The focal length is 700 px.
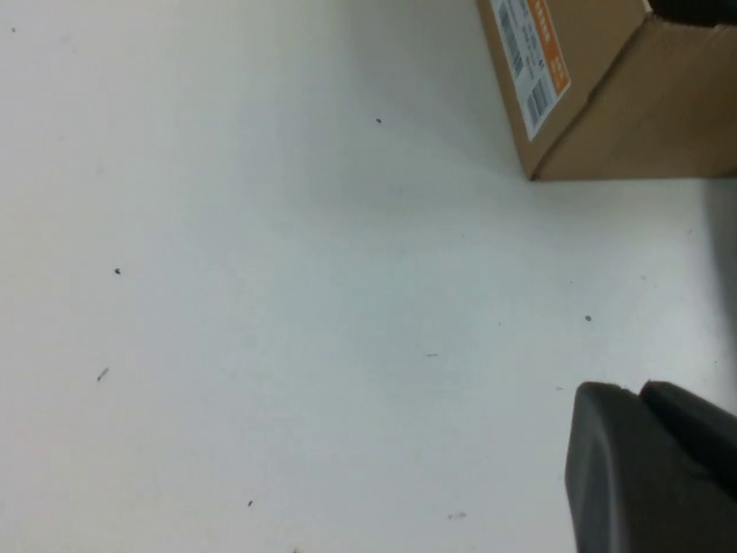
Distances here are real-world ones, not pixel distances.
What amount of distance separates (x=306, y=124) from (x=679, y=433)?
0.337 meters

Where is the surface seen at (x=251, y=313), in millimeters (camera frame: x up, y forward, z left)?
(-18, 345, 57)

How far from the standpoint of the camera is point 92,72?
38.8 centimetres

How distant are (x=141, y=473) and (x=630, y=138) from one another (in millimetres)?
299

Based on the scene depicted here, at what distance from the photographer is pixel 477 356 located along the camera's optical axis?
360 millimetres

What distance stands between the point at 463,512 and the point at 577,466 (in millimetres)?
231

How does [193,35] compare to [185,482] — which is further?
[193,35]

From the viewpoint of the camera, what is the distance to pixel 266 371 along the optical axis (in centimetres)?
33.4

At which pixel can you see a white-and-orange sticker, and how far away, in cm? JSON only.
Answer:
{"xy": [530, 51], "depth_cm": 40.0}

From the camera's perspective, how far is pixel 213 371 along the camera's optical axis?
32.9 cm

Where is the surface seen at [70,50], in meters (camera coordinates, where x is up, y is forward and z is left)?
(0.124, 0.391, 0.163)

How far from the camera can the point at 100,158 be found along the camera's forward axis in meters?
0.366

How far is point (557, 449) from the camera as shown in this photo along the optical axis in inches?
13.63

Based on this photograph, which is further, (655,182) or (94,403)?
(655,182)

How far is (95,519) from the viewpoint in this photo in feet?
0.957

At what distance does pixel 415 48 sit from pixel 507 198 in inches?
4.52

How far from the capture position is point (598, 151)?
393 millimetres

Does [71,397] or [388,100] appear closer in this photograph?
[71,397]
